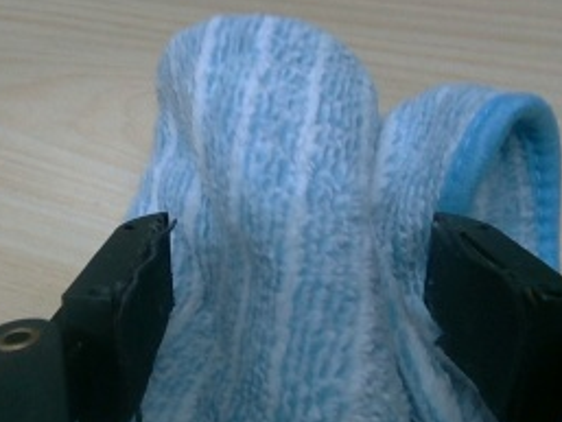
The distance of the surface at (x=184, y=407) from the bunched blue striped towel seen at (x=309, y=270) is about 0.03 meters.
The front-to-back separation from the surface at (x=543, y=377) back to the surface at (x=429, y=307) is 0.02 meters.
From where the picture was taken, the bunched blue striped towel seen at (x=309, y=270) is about 0.09 meters away.
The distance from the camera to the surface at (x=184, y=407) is 0.08 meters.
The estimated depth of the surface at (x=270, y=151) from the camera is 0.11 meters.
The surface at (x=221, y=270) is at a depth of 0.09 meters.
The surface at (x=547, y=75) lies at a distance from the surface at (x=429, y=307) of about 0.13 meters.
